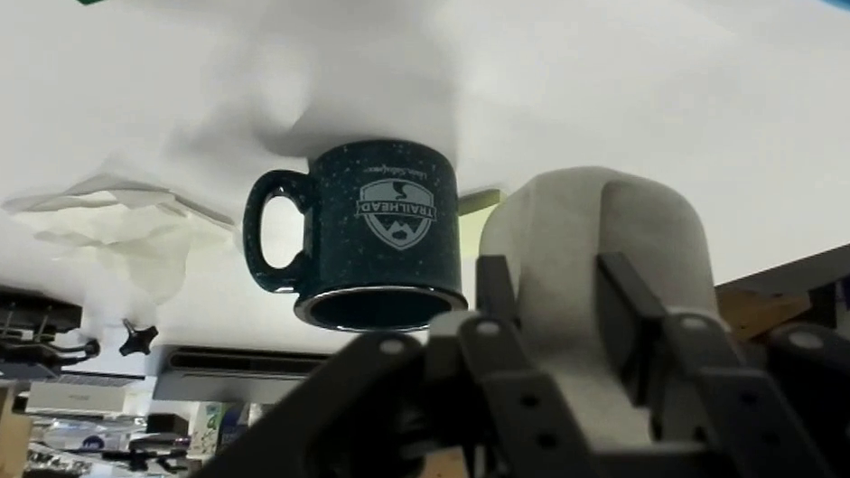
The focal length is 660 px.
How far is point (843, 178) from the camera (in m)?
0.477
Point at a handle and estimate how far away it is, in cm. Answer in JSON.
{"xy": [283, 182], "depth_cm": 39.1}
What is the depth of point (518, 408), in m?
0.095
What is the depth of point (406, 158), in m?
0.383
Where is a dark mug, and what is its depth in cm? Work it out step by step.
Location: (371, 276)
Edges: (244, 247), (457, 229)
Size in pixels = sqrt((457 - 244)^2 + (247 - 229)^2) = 214 px
Actual size: about 12.2 cm
Depth = focal length * actual size / size in pixels = 660 * 12.2 / 214 = 37.6 cm
